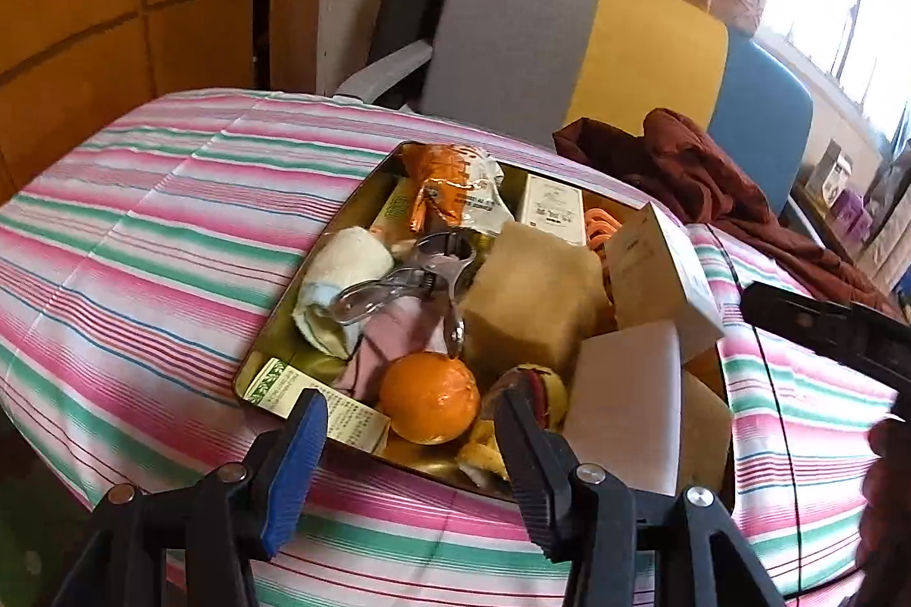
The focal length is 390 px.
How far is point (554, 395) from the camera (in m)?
0.175
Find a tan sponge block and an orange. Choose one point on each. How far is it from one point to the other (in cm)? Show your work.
Tan sponge block: at (527, 307), depth ≈ 19.5 cm
Orange: at (429, 399), depth ≈ 17.3 cm
Difference across the image ≈ 6.6 cm
Depth difference = 19.5 - 17.3 = 2.2 cm
Total distance = √(difference across the image² + depth difference²) = √(6.6² + 2.2²) = 7.0 cm
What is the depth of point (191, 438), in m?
0.177
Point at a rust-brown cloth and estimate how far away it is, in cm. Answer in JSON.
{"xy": [706, 179], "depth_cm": 41.2}
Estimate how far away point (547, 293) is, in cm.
19.9
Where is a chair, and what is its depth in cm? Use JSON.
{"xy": [578, 39], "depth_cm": 74.2}
